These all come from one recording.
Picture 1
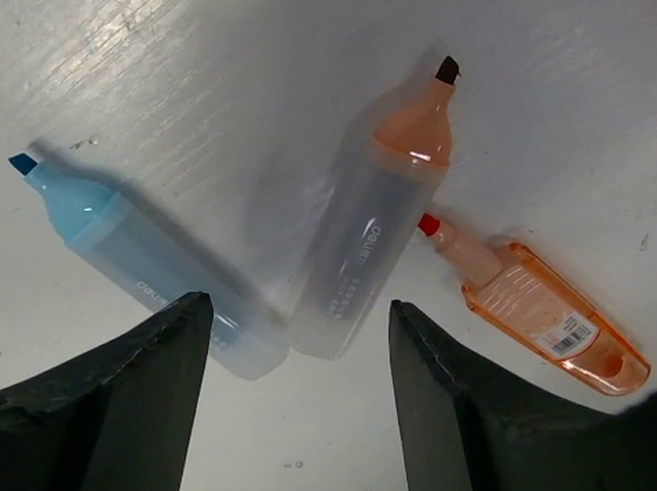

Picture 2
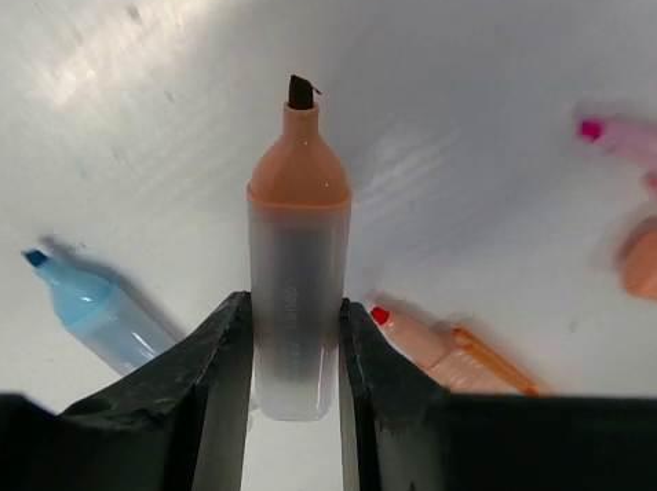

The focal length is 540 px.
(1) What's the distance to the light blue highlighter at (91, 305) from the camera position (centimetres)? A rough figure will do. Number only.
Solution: 18
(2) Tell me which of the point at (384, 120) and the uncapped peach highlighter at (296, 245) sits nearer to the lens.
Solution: uncapped peach highlighter at (296, 245)
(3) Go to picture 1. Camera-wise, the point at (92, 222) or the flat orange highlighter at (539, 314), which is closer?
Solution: point at (92, 222)
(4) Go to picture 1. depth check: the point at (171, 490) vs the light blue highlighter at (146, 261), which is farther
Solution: light blue highlighter at (146, 261)
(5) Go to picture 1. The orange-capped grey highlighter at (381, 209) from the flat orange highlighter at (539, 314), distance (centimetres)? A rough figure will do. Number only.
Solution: 7
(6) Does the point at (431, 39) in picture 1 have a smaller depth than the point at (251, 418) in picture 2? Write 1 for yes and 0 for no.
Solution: 1
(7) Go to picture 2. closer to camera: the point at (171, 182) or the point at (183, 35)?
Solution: point at (183, 35)
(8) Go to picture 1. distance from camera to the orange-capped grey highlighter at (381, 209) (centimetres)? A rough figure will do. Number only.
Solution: 15
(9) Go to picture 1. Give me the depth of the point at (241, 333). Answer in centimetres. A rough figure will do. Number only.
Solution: 18
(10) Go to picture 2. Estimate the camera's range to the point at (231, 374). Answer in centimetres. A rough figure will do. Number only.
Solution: 10
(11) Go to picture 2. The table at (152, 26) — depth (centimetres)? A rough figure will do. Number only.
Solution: 14
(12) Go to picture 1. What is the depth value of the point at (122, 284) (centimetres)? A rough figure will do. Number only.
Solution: 17
